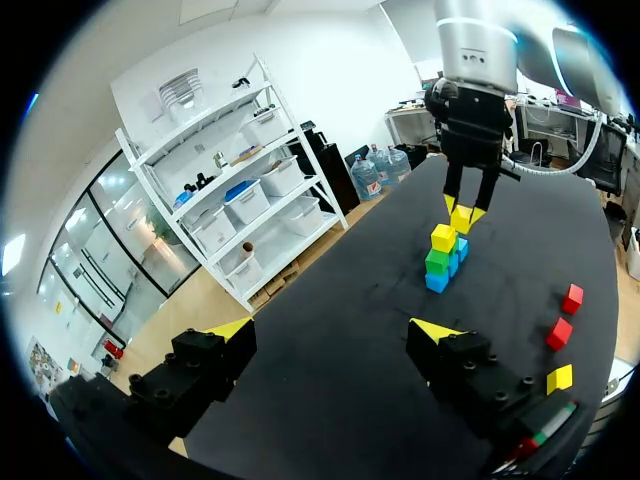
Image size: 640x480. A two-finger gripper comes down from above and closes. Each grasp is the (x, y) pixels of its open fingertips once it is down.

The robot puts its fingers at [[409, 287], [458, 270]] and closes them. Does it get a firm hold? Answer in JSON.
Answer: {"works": false, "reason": "slips"}

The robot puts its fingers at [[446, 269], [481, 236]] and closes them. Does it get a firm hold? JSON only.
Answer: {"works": false, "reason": "misses"}

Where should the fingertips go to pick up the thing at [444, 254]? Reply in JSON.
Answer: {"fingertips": [[426, 249], [473, 234]]}

